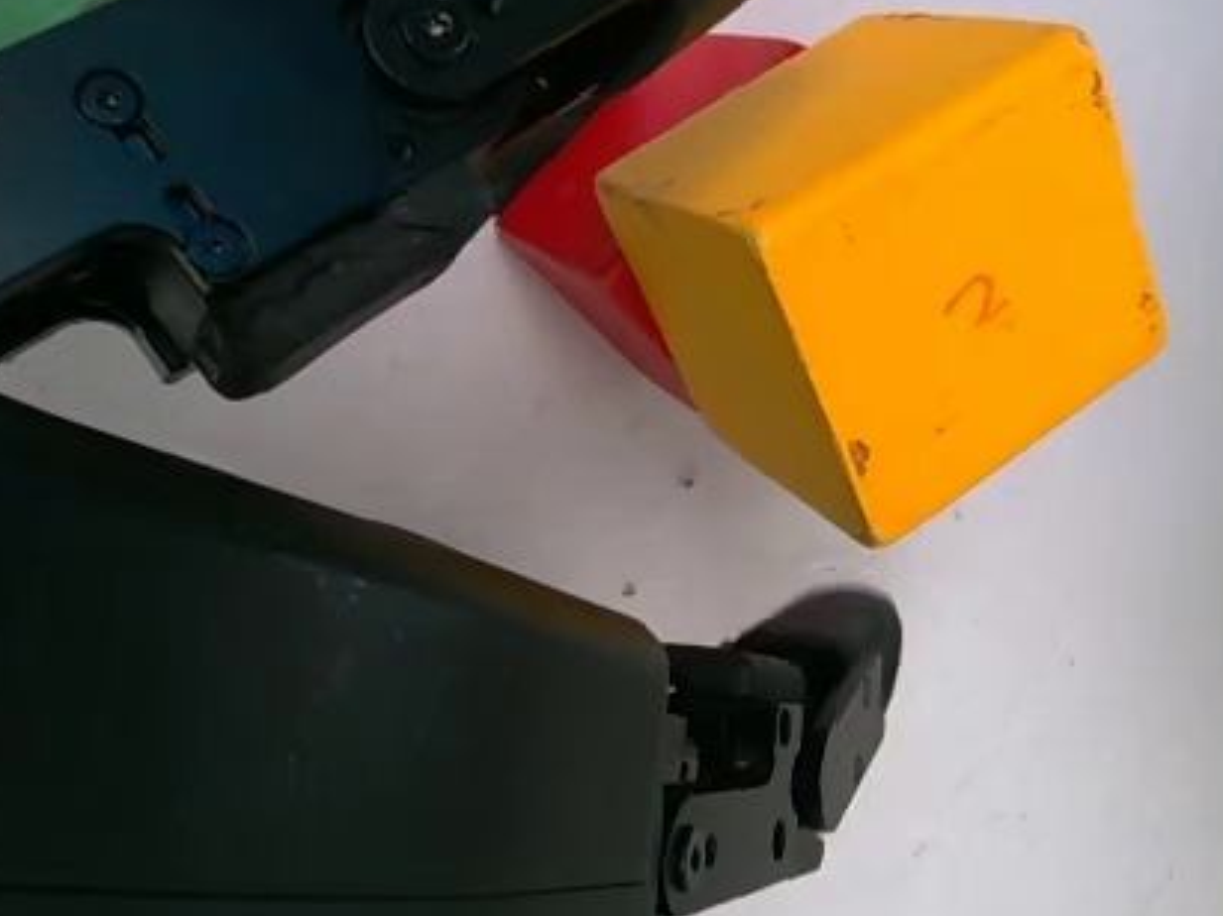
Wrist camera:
Input: Determine whether the yellow block @ (885,245) is narrower than 3 cm. Reply YES or NO.
Output: NO
Input: From where the camera stands, is the red block @ (554,227) or the yellow block @ (885,245) closer?
Output: The yellow block
Input: Q: distance between the yellow block @ (885,245) and the red block @ (554,227) (centimeters)?
Output: About 7.7 cm
